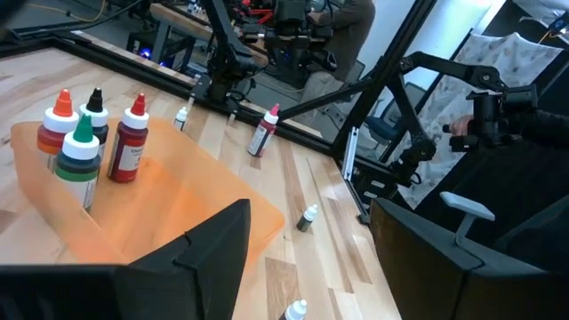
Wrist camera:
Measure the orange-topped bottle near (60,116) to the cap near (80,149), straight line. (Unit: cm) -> 5.2 cm
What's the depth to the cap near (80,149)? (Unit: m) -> 0.263 m
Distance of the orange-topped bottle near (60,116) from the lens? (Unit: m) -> 0.281 m
